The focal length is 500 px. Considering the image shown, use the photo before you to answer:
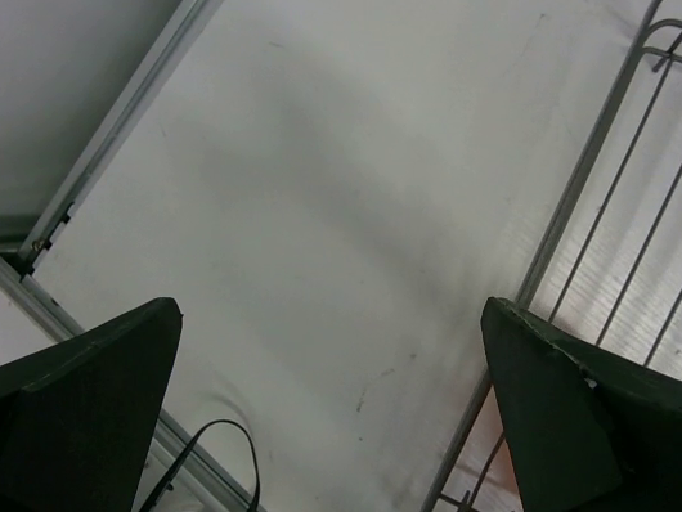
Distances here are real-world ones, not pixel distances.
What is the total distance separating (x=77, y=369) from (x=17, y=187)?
0.455 meters

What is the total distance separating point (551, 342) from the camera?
0.103 meters

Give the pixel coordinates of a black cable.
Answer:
(256, 467)

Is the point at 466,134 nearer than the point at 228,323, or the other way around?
the point at 466,134

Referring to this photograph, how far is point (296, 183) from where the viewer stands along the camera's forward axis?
1.161 ft

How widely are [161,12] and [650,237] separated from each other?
434 mm

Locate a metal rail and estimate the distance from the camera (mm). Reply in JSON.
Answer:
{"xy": [138, 93], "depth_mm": 406}

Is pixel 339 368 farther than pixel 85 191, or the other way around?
pixel 85 191

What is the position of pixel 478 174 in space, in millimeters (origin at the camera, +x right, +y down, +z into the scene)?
(89, -53, 324)

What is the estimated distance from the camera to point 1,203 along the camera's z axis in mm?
464

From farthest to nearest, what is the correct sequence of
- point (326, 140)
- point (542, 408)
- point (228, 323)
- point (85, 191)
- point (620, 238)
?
point (85, 191)
point (228, 323)
point (326, 140)
point (620, 238)
point (542, 408)

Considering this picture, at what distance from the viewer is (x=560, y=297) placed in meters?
0.317

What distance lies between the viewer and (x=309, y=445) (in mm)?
370

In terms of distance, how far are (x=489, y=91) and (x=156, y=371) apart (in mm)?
271

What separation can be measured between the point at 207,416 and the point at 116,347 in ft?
0.986

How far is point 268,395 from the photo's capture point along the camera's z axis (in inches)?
14.72

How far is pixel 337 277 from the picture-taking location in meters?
0.353

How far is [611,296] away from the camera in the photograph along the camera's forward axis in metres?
0.311

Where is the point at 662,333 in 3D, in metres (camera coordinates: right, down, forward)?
(0.198, 0.048, 0.305)
